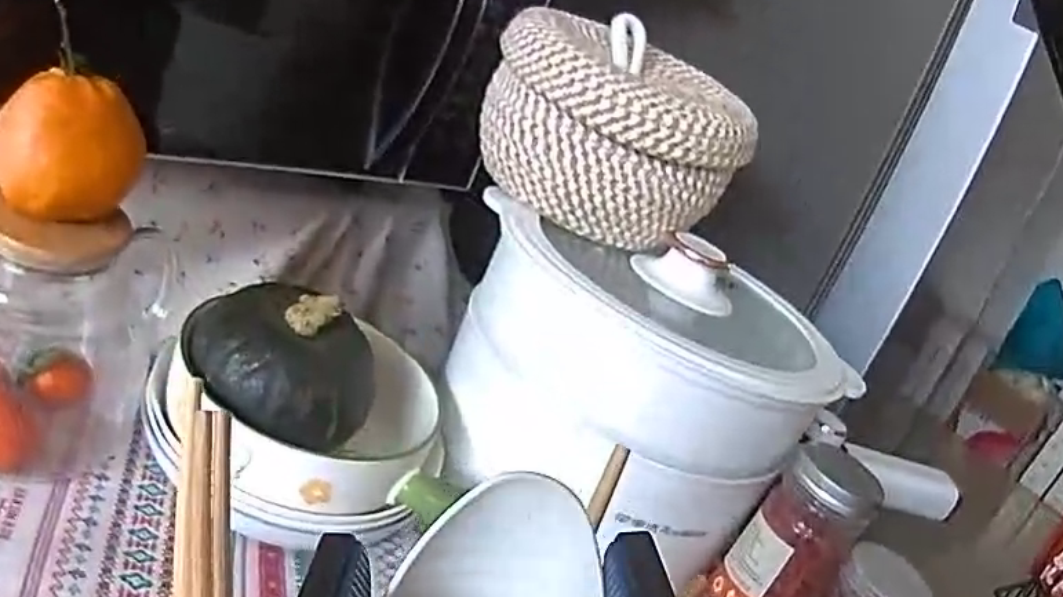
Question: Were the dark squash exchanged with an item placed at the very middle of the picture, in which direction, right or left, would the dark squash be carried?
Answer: Right

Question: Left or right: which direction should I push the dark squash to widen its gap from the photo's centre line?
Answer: Left

